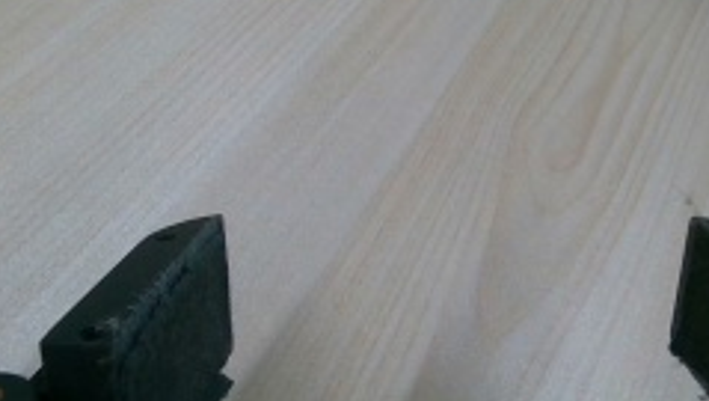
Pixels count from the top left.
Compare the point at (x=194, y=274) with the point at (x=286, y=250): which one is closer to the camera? Closer: the point at (x=194, y=274)
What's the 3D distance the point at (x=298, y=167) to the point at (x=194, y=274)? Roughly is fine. I'd say 7 cm.
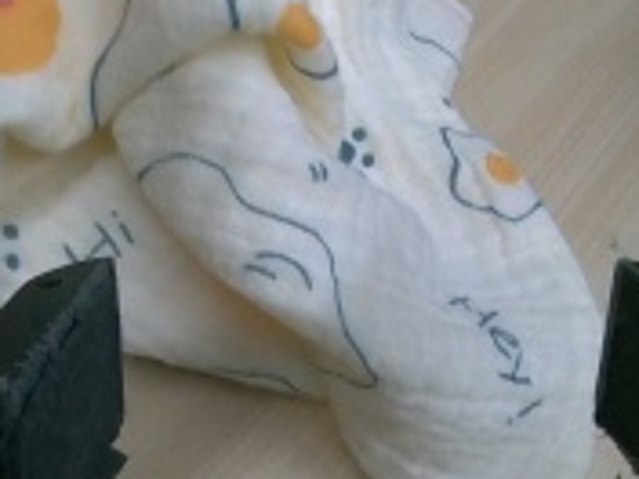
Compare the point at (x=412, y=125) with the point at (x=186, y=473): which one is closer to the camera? Closer: the point at (x=186, y=473)
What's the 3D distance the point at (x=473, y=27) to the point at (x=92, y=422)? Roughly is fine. I'd say 19 cm.
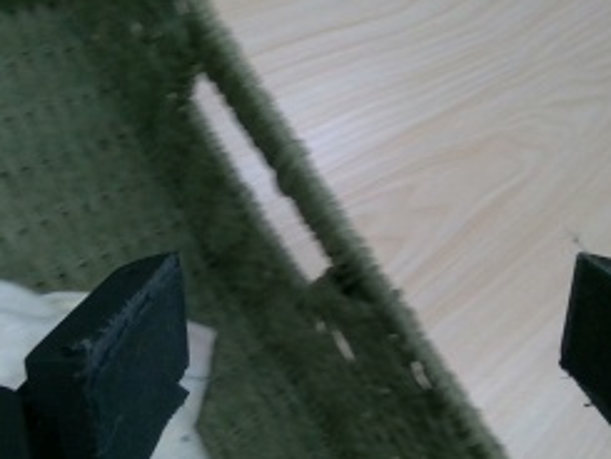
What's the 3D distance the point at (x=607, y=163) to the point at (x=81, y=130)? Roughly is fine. I'd say 35 cm.
